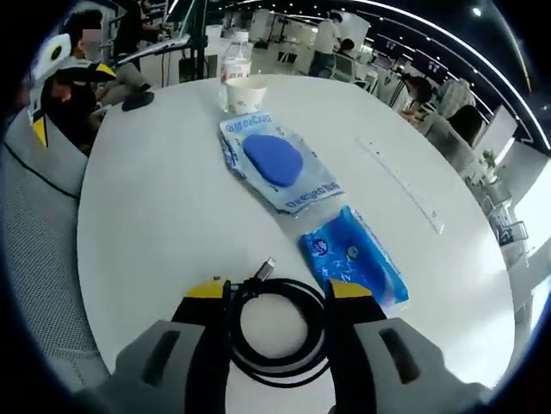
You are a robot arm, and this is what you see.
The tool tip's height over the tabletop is 49 mm.
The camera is 180 mm above the tabletop.
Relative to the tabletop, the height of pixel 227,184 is 0 mm.
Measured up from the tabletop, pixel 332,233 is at 19 mm.
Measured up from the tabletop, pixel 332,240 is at 15 mm.
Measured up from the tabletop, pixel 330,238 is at 16 mm.
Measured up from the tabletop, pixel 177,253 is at 0 mm.
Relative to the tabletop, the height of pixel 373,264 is 30 mm.
